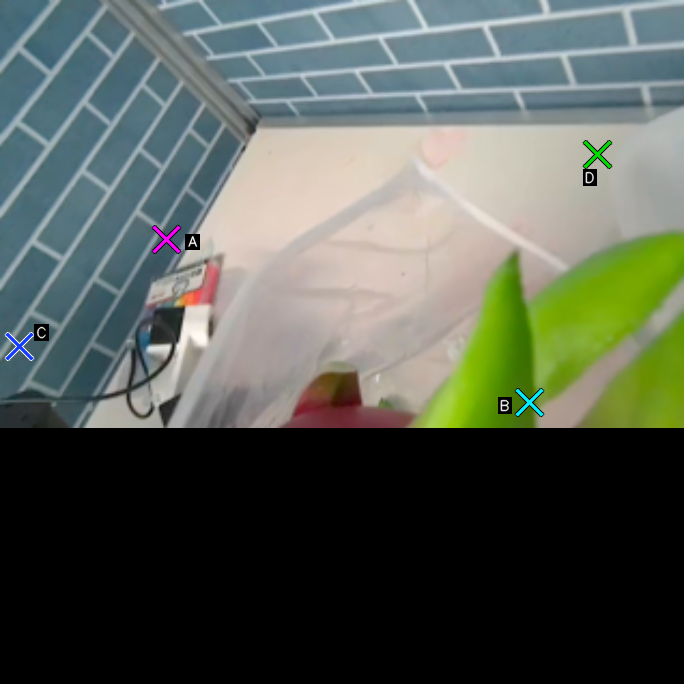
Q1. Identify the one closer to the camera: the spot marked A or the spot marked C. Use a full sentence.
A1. When the spot marked A and the spot marked C are compared by distance to the camera, the closer is the spot marked C.

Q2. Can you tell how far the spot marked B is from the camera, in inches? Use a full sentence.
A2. From where the picture was taken, the spot marked B is about 2.8 in away.

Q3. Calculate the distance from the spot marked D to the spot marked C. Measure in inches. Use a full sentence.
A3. distance from the spot marked D to the spot marked C is roughly 25.1 in

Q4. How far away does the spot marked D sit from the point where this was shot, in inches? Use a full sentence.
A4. The distance from the camera to the spot marked D is 18.6 in.

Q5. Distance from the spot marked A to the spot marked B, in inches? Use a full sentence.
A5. The real-world distance between the spot marked B and the spot marked A is approximately 30.5 in.

